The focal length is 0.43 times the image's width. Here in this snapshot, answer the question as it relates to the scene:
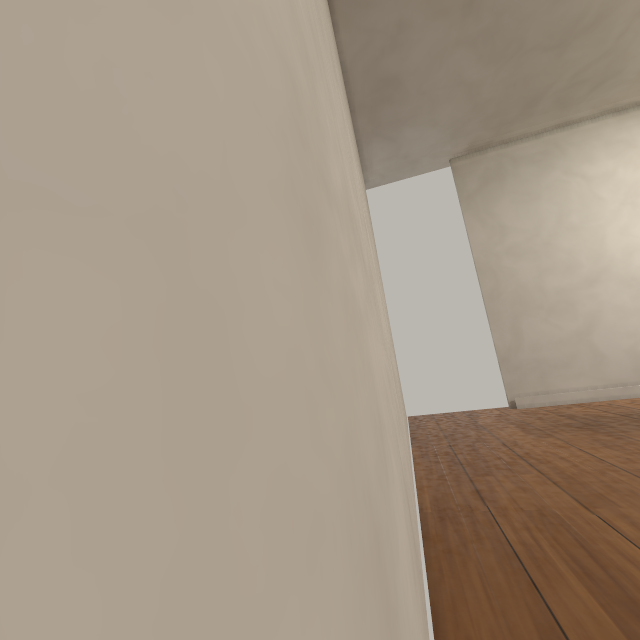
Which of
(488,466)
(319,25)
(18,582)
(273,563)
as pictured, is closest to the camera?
(18,582)

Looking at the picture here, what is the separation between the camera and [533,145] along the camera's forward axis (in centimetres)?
344.0

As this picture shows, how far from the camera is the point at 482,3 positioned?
2.090 meters

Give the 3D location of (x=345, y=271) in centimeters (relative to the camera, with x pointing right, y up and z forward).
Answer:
(3.3, 6.2, 38.1)

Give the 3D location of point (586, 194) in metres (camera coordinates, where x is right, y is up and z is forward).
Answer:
(2.887, 1.360, 3.227)

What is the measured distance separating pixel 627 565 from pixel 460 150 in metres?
3.932

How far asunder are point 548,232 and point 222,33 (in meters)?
4.135

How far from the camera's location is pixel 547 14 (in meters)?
2.216

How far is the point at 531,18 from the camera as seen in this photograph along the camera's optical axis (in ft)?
7.310

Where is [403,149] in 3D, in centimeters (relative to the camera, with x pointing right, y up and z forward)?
(95.4, 194.9, 340.5)

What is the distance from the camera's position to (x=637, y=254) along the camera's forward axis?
3029 mm

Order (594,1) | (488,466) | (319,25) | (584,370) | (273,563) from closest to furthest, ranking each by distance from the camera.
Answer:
1. (273,563)
2. (319,25)
3. (488,466)
4. (594,1)
5. (584,370)

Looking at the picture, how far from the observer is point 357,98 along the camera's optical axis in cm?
268.8

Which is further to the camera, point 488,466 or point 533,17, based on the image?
point 533,17

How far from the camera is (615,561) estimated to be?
82.0 centimetres

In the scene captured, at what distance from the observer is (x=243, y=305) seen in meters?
0.101

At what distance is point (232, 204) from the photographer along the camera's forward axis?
0.106 metres

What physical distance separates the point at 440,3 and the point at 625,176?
8.943ft

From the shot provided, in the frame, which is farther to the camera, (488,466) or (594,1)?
(594,1)

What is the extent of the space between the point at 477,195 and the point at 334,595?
4181 mm

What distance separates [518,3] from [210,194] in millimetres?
3332

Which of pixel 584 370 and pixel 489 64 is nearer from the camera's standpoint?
pixel 489 64

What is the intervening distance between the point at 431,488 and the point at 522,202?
3.387 meters
